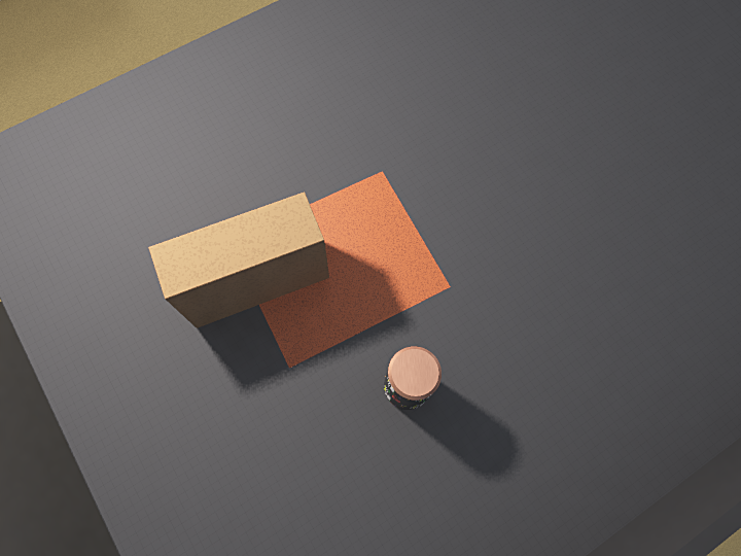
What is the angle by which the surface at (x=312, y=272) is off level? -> 90 deg.
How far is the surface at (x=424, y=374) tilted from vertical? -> 90 deg.
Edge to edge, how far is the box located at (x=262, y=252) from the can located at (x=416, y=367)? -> 164mm.
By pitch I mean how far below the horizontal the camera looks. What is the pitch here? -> 71 deg.
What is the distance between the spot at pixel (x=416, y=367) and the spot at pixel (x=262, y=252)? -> 237mm.
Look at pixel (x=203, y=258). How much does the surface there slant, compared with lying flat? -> 0 deg.
